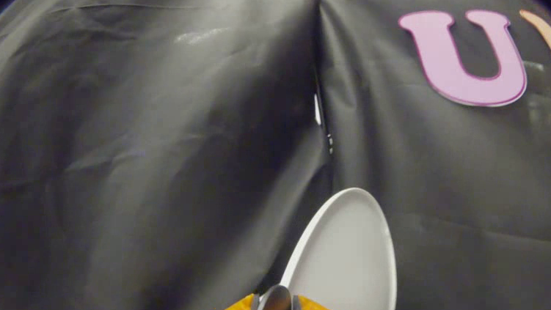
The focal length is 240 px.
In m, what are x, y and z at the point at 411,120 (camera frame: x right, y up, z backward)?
(0.332, 0.111, -0.510)

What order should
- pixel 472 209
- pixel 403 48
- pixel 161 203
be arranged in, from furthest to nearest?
1. pixel 403 48
2. pixel 472 209
3. pixel 161 203

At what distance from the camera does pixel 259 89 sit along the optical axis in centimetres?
46.1

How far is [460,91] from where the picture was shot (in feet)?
1.35

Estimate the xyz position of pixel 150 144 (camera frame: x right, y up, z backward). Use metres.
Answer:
(-0.190, 0.025, -0.327)

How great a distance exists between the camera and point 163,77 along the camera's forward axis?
380mm

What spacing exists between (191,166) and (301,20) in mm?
559

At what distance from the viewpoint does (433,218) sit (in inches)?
18.45

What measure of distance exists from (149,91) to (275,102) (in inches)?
9.88

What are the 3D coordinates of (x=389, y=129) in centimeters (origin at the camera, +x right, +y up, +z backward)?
(28.2, 8.3, -54.3)

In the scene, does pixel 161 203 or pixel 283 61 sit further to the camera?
pixel 283 61

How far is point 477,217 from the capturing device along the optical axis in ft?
1.26

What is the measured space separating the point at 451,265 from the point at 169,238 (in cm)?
65.2

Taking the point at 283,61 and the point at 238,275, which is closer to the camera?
the point at 238,275

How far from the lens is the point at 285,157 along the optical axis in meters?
0.47

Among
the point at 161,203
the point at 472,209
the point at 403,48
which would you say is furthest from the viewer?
the point at 403,48

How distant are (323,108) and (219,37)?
327 mm

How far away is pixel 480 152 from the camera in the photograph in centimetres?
38.7

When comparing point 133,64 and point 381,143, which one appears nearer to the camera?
point 133,64

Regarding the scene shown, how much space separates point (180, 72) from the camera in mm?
397

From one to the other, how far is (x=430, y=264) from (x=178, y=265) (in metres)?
0.60

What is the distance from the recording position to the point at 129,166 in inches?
11.87

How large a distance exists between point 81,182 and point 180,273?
0.731 feet
